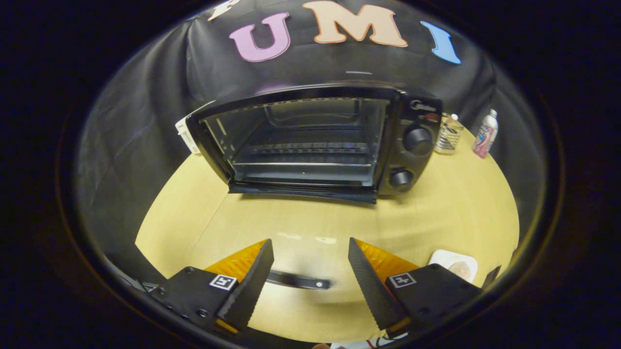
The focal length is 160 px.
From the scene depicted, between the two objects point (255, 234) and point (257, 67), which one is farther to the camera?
point (257, 67)

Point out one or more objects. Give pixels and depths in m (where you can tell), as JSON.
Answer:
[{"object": "small white plate", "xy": [453, 265]}, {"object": "coloured label", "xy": [486, 133]}, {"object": "yellow table", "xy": [461, 209]}, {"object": "wire holder", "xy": [449, 137]}, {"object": "black toaster oven", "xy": [413, 140], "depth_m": 0.147}]

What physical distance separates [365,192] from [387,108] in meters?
0.153

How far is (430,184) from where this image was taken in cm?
26.9

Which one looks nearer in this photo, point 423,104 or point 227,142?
point 423,104

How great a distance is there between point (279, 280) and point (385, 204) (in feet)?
0.709

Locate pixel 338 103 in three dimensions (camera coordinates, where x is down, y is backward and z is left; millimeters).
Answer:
(-223, -349, -60)

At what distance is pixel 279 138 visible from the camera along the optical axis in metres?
0.357

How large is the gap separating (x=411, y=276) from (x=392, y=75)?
27.41 inches

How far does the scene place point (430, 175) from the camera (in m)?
0.286

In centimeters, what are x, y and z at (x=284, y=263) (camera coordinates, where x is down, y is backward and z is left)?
(13.9, -20.0, 4.4)

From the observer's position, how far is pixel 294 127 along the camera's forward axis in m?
0.389

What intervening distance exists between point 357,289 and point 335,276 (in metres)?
0.040

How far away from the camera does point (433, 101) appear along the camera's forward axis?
109 millimetres

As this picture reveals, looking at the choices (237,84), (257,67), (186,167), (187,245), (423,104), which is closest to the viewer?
(423,104)

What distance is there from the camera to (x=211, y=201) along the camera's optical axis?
297 mm

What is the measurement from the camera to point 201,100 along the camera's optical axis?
62.4 cm

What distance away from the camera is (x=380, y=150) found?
0.192 m
